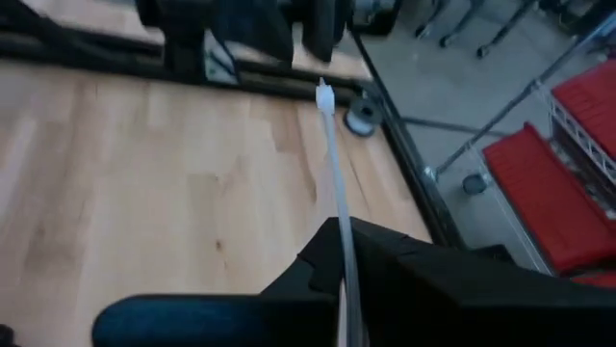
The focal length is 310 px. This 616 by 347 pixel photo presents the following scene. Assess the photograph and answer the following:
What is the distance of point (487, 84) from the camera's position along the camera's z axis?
9.806ft

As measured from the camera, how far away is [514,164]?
4.118ft

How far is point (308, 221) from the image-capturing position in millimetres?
418

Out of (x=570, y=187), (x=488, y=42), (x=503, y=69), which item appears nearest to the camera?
(x=570, y=187)

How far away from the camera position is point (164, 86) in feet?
1.527

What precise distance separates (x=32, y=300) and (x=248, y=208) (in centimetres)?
21.8

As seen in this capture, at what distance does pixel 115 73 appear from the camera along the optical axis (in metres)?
0.445

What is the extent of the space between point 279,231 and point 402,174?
10.43 inches

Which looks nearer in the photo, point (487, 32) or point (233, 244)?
point (233, 244)

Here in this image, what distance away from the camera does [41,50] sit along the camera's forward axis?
15.91 inches

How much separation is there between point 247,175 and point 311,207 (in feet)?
0.321

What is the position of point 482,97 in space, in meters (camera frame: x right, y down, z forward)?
(1.547, -0.689, 2.765)

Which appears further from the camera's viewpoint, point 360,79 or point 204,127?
point 360,79

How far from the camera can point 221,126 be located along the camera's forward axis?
46.0cm

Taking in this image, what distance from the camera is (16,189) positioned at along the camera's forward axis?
0.311m

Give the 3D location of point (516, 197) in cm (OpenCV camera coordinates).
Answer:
(80.9, 8.6, 120.9)

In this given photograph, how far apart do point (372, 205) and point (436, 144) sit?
1725mm

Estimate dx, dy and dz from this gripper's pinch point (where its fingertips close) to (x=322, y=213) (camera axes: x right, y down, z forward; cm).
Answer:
(0.8, 3.5, 32.6)

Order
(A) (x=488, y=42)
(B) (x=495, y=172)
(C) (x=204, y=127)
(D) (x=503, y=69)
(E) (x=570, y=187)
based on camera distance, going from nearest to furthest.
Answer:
1. (C) (x=204, y=127)
2. (E) (x=570, y=187)
3. (B) (x=495, y=172)
4. (D) (x=503, y=69)
5. (A) (x=488, y=42)

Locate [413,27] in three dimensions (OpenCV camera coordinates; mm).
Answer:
(1062, -1509, 3169)

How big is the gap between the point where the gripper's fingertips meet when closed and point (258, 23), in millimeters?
143

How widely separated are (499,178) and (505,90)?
90.17 inches

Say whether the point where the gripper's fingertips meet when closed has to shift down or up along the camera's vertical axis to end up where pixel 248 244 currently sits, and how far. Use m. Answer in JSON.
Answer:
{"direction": "down", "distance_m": 0.063}

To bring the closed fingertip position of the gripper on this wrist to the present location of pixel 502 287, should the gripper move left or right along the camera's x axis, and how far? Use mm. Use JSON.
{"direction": "right", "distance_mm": 19}

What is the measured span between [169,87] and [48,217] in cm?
24.3

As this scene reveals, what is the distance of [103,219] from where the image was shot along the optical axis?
32.5 cm
